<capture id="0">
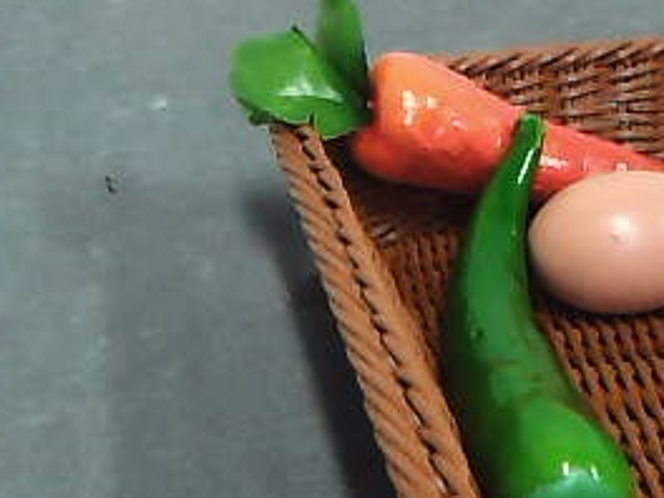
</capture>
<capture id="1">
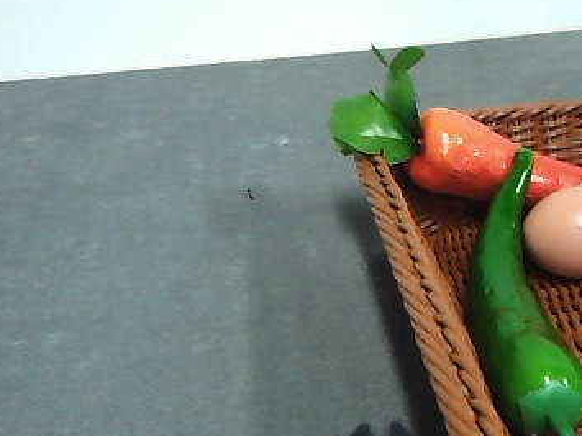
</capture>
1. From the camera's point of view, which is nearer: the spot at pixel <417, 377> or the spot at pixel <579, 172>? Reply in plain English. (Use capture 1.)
The spot at pixel <417, 377> is nearer.
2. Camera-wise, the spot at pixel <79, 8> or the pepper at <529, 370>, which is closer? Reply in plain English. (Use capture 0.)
The pepper at <529, 370> sits closer.
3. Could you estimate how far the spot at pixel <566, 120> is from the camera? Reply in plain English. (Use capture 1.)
That's 41.2 centimetres.
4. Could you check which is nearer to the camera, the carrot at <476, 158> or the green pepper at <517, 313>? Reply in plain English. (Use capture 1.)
Pretty sure it's the green pepper.
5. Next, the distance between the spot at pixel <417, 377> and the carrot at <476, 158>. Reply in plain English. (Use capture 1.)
I get 11.5 centimetres.
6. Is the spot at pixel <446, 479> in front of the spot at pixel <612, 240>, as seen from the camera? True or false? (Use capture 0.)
true
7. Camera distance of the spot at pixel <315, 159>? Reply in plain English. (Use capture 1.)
Looks like 53.5 centimetres.
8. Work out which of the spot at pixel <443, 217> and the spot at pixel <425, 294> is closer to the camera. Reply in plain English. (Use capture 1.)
I'd say the spot at pixel <425, 294>.
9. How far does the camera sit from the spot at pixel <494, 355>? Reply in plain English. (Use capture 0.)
29.8 centimetres.
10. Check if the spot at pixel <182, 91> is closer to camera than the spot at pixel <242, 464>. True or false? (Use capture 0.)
false
